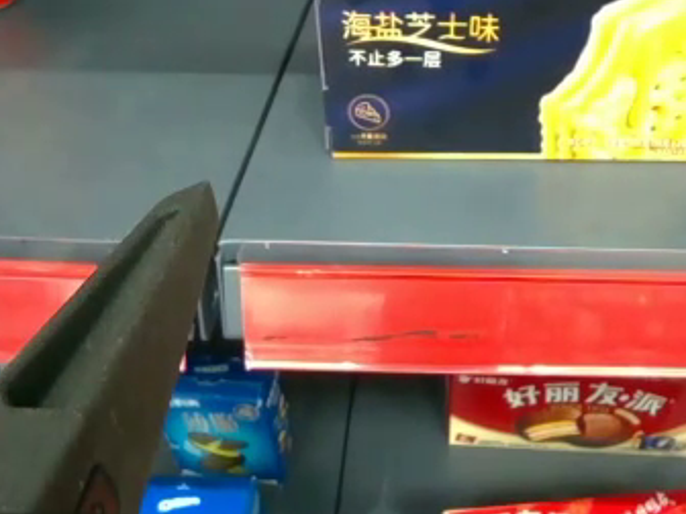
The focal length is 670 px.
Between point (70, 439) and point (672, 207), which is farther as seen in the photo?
point (672, 207)

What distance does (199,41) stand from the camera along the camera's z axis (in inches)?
15.66

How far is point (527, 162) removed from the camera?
285 mm

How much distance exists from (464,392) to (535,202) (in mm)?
383

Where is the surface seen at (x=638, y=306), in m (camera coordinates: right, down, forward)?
(0.111, 0.019, 0.237)

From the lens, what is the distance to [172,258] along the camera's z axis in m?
0.10

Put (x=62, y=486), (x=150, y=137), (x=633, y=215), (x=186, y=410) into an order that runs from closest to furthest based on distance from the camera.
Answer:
1. (x=62, y=486)
2. (x=633, y=215)
3. (x=150, y=137)
4. (x=186, y=410)

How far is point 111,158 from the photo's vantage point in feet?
1.02

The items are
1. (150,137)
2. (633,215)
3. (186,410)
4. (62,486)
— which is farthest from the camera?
(186,410)

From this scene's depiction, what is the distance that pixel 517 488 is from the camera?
0.62m

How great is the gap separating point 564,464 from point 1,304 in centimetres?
53.4

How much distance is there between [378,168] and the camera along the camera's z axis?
29.0 centimetres

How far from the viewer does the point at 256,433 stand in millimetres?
602

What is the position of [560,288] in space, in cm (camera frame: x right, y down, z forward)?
(8.1, 1.2, 23.9)

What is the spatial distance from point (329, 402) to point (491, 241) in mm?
492

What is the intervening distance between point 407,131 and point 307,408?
47.6cm

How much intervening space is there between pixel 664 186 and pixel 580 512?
318 millimetres

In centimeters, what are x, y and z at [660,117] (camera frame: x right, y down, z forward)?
(13.5, -5.9, 26.3)

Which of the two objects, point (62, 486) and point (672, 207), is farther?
point (672, 207)

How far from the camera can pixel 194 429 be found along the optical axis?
24.00 inches

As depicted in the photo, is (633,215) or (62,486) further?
(633,215)

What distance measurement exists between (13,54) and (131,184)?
0.16 metres

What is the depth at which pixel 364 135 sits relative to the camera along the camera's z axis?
288mm
